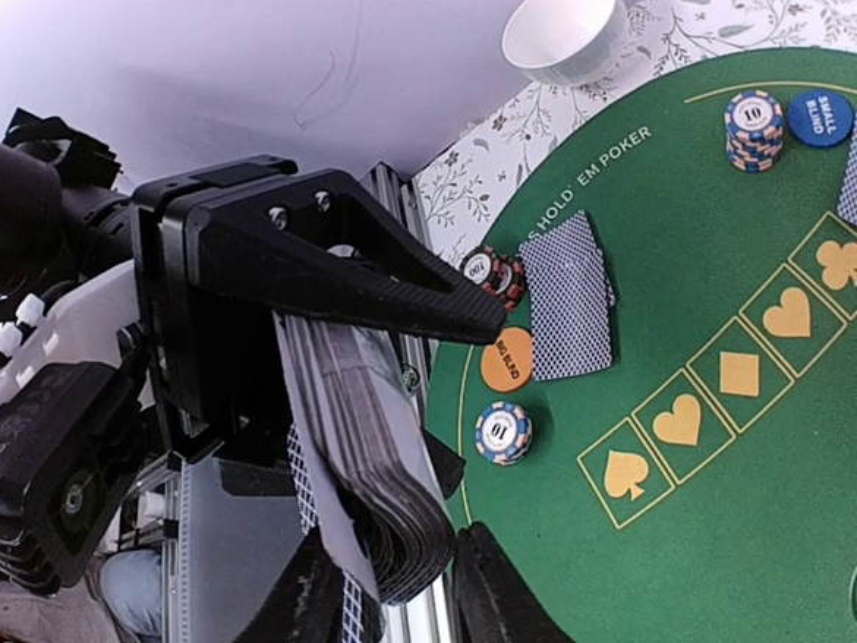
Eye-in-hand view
**Is the white bowl at (x=566, y=35) neither right of the centre nor in the exact middle of the photo?**
no

**With the least rotation, the arm should get the white bowl at (x=566, y=35) off the edge of the image. Should the camera yaw left or right?**
left

**From the camera's view, to which side is the orange disc displaced from the gripper, right or left?**
right

